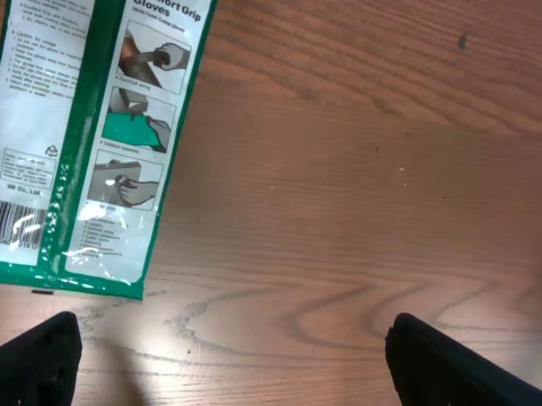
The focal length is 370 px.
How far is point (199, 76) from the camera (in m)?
0.300
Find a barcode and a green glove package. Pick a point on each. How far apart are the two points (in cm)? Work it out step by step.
Barcode: at (16, 221), depth ≈ 26.6 cm
Green glove package: at (98, 60), depth ≈ 26.1 cm
Gap in the image plane ≈ 13.1 cm
Depth gap = 26.6 - 26.1 = 0.5 cm
Distance = sqrt(gap in the image plane^2 + depth gap^2) = sqrt(13.1^2 + 0.5^2) = 13.1 cm
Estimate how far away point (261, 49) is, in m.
0.310
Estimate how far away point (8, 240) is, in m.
0.268
